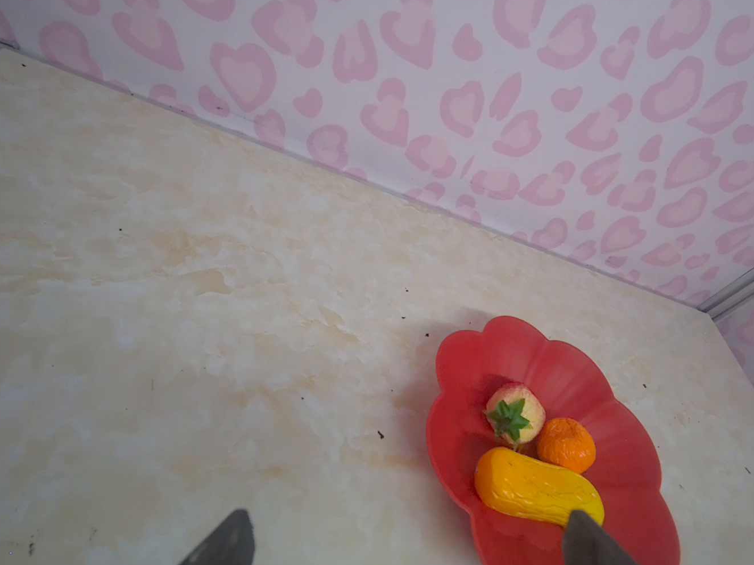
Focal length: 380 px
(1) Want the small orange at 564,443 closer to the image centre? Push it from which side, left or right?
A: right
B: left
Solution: A
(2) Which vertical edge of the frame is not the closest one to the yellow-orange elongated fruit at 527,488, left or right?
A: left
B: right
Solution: A
